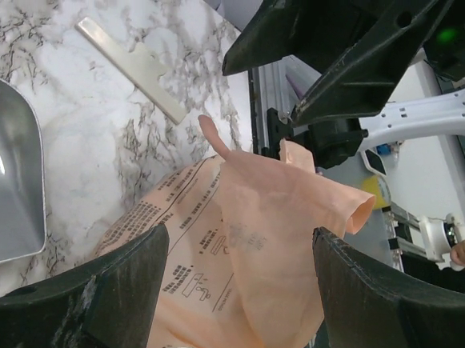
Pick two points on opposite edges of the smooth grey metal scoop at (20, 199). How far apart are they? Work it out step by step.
Physical size ≈ 12.2 cm
Endpoints: (20, 94), (20, 258)
Apparent size = 258 - 94 = 164 px
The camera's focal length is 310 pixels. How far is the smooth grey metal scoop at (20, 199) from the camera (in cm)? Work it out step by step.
Depth = focal length * physical size / apparent size = 310 * 12.2 / 164 = 23.1 cm
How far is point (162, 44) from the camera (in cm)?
42.5
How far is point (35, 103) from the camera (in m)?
0.279
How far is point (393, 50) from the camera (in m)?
0.195
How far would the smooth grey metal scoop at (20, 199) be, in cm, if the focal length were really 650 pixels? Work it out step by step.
Depth = focal length * physical size / apparent size = 650 * 12.2 / 164 = 48.4 cm
